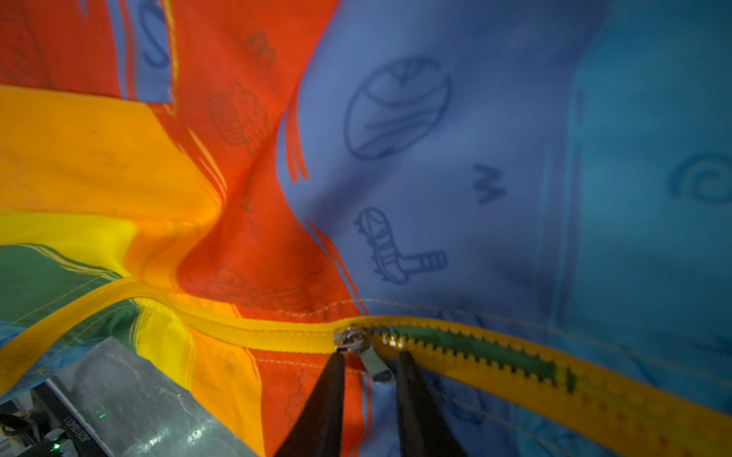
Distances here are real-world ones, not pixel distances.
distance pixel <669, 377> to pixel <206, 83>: 13.3 cm.
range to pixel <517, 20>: 4.4 cm.
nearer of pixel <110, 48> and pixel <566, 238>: Pixel <566, 238>.
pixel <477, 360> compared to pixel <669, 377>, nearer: Pixel <669, 377>.
